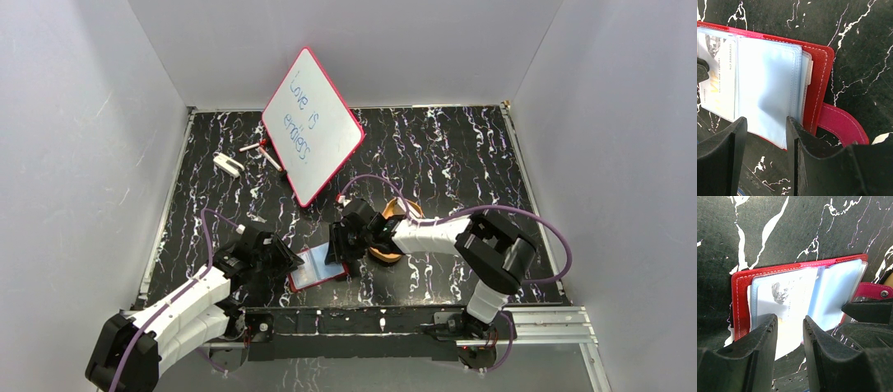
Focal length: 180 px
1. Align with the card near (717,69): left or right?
Left.
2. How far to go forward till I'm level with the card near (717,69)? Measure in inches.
2.4 in.
